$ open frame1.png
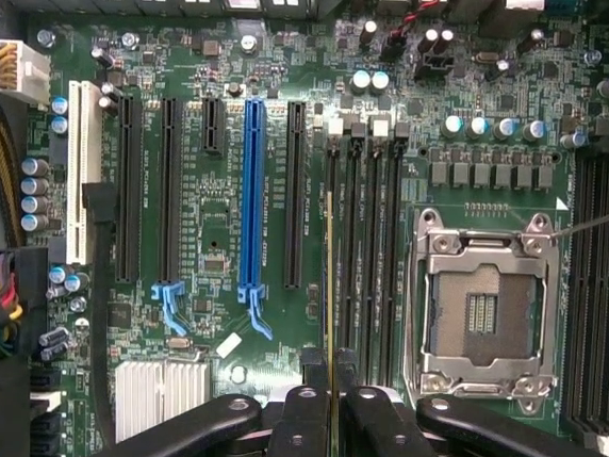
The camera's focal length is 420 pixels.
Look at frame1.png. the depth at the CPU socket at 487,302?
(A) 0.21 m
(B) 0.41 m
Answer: A
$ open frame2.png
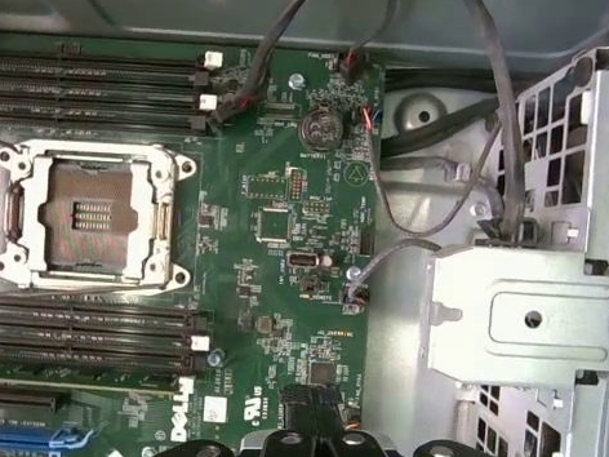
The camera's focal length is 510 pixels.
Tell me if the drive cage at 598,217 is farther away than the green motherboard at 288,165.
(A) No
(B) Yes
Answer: A
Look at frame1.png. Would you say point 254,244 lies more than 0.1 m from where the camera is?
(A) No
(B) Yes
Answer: B
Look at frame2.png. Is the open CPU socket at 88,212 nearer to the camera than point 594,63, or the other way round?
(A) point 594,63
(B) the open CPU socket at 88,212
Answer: A
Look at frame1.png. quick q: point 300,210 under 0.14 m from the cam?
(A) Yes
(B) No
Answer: B
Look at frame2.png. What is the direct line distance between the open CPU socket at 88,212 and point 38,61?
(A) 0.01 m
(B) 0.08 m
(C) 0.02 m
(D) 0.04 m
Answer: B
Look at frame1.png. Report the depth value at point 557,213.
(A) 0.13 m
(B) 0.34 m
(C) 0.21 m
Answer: C
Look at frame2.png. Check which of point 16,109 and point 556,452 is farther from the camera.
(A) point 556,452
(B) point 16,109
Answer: B
